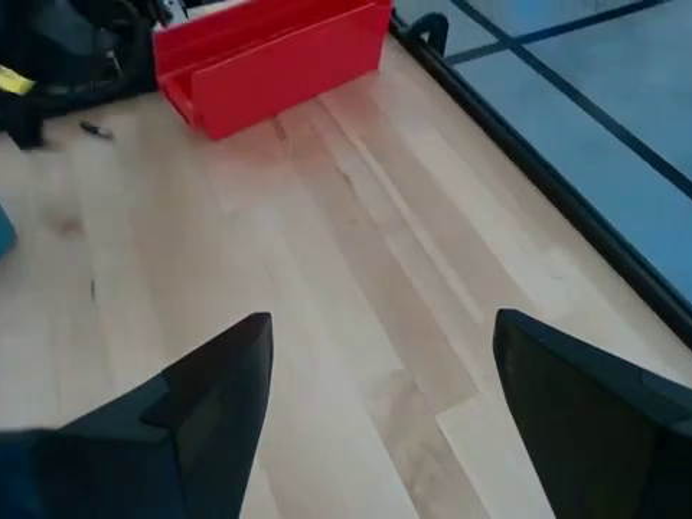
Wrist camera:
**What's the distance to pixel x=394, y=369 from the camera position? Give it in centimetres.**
~41.1 cm

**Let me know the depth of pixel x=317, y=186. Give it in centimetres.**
~53.4 cm

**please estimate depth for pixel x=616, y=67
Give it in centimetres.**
~203.7 cm

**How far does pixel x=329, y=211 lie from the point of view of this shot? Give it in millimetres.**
~514 mm

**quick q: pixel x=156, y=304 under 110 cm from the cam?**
Yes

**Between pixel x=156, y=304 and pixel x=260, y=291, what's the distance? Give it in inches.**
~3.9 in

